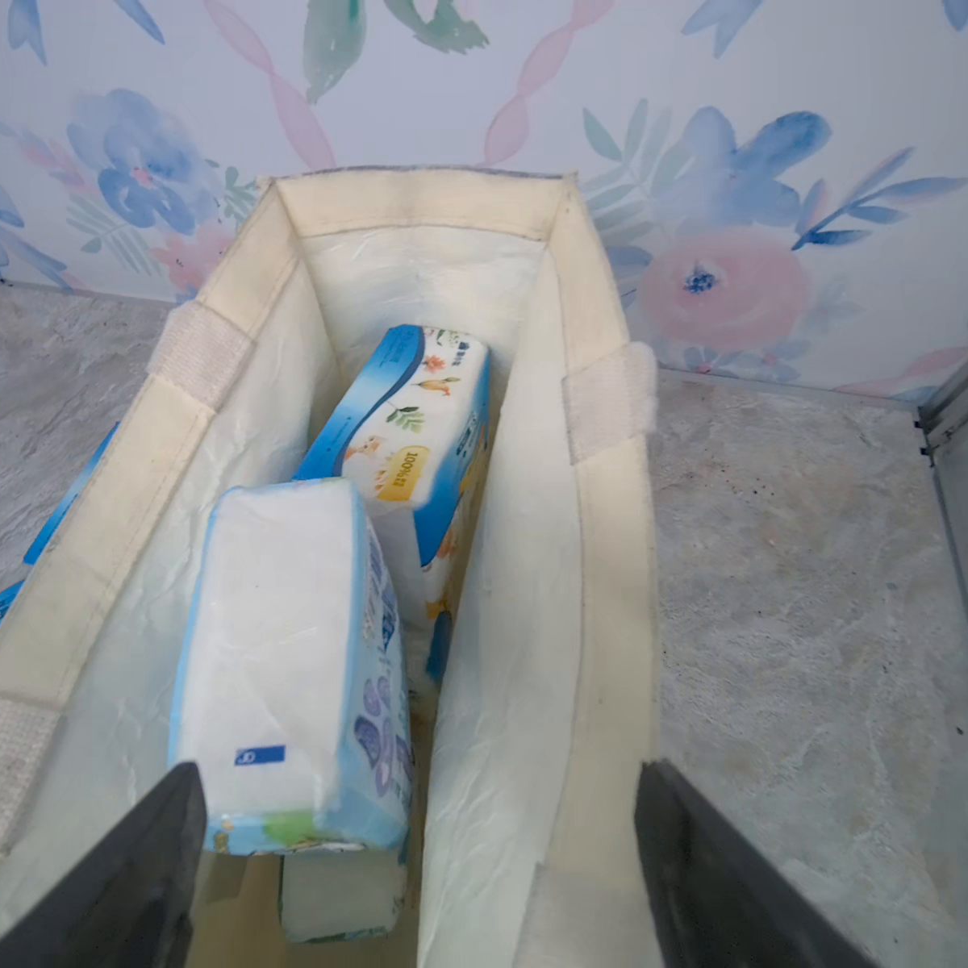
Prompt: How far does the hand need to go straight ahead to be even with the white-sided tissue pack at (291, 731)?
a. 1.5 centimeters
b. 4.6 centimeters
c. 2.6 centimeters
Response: b.

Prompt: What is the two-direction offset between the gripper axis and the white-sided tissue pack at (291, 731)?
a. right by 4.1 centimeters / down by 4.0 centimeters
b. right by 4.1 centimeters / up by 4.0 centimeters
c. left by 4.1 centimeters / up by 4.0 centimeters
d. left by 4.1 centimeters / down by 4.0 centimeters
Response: d.

